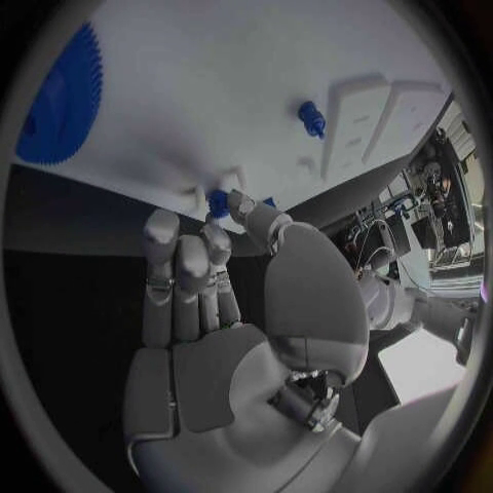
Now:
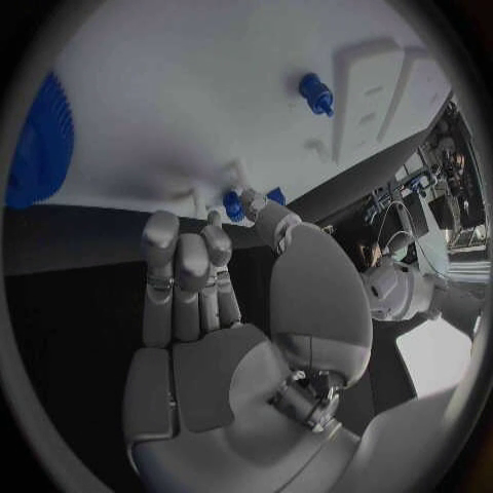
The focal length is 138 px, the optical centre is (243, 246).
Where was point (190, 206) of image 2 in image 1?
[192, 205]
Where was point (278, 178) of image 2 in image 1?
[272, 187]
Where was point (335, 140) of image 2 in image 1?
[324, 159]
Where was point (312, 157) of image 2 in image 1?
[303, 173]
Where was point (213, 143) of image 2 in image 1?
[221, 148]
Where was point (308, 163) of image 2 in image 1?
[299, 178]
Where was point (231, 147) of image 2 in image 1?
[236, 154]
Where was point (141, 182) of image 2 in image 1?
[150, 172]
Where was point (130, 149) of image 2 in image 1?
[148, 138]
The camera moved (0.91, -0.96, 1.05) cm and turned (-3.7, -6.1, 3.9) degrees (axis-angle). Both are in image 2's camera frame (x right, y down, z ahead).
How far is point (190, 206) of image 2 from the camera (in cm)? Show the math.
In image 1: (192, 205)
Lens distortion: too large to triangulate
Estimated depth ≈ 13.9 cm
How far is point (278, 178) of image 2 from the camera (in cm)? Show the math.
In image 1: (272, 187)
Lens distortion: too large to triangulate
Estimated depth ≈ 14.9 cm
